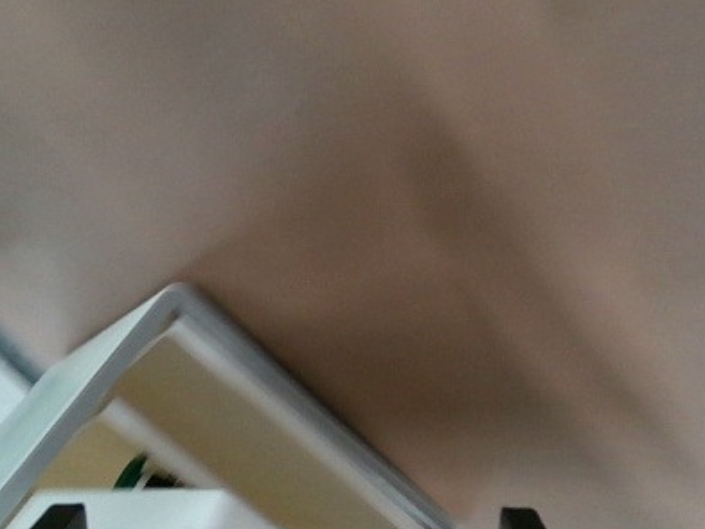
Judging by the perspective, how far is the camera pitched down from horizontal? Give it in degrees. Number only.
33
